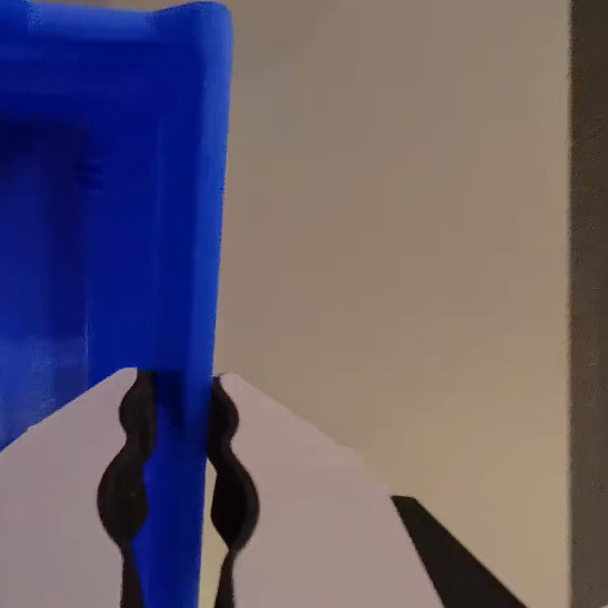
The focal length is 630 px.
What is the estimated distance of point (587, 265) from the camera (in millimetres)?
282

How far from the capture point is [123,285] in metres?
0.162

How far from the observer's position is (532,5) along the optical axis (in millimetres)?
245

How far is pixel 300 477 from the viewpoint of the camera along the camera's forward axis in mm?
95

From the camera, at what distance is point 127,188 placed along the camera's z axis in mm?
157

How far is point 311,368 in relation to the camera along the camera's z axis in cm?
24.5

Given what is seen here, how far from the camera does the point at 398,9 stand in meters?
0.226
